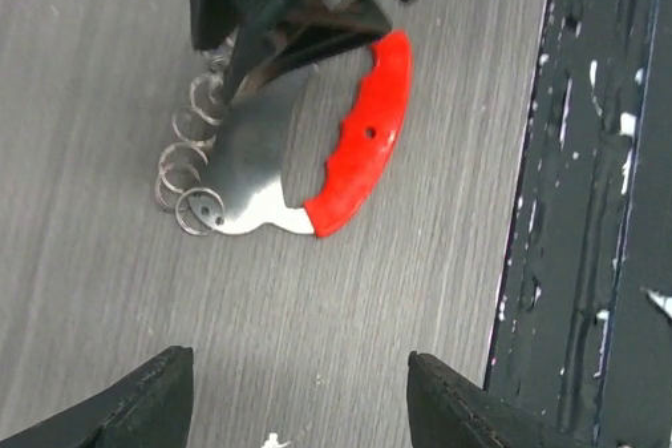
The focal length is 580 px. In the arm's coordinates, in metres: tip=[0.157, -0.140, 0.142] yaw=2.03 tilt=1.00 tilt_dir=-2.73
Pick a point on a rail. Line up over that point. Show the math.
Rail: pixel (595, 237)
Spot straight below the gripper: (282, 362)
Offset right in the picture ≈ 0.165 m
Offset up in the picture ≈ 0.067 m
Picture right, in the arm's axes = (cos(yaw), sin(yaw)) = (cos(2.03), sin(2.03)) = (-0.443, 0.896)
Picture up, in the arm's axes = (-sin(yaw), cos(yaw)) = (-0.896, -0.443)
Move = offset right × picture right + offset up × picture up = 0.165 × (-0.443, 0.896) + 0.067 × (-0.896, -0.443) = (-0.133, 0.118) m
New position = tip + move = (0.157, -0.140) + (-0.133, 0.118) = (0.024, -0.022) m
Length of the move = √((-0.133)² + 0.118²) = 0.178 m
Lined up already (within 0.02 m)? 0.178 ≥ 0.02, so no
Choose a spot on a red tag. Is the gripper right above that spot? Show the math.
Red tag: pixel (363, 130)
Spot straight below the gripper: (282, 362)
Offset right in the picture ≈ 0.039 m
Offset up in the picture ≈ 0.118 m
Picture right, in the arm's axes = (cos(yaw), sin(yaw)) = (cos(2.03), sin(2.03)) = (-0.443, 0.896)
Picture up, in the arm's axes = (-sin(yaw), cos(yaw)) = (-0.896, -0.443)
Move = offset right × picture right + offset up × picture up = 0.039 × (-0.443, 0.896) + 0.118 × (-0.896, -0.443) = (-0.123, -0.017) m
New position = tip + move = (0.157, -0.140) + (-0.123, -0.017) = (0.034, -0.157) m
Length of the move = √((-0.123)² + (-0.017)²) = 0.124 m
Lined up (within 0.02 m)? 0.124 ≥ 0.02, so no
